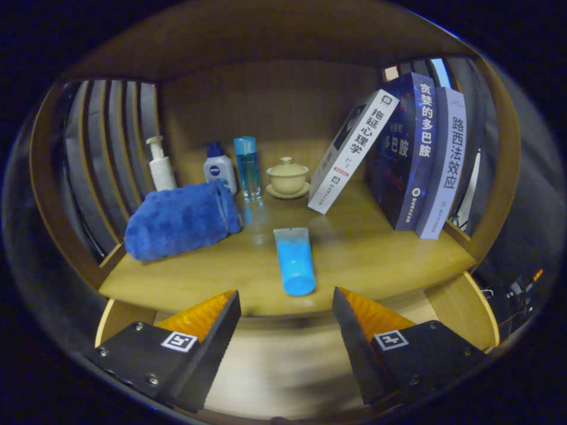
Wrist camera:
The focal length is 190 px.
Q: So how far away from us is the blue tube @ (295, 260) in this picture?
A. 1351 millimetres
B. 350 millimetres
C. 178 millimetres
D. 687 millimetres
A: C.
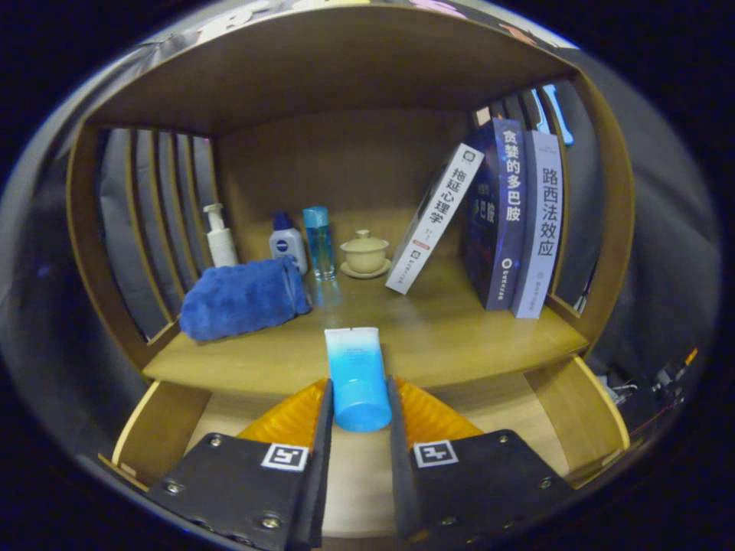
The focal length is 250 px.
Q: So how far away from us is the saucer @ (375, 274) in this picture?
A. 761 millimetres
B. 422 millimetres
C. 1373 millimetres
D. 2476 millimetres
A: B.
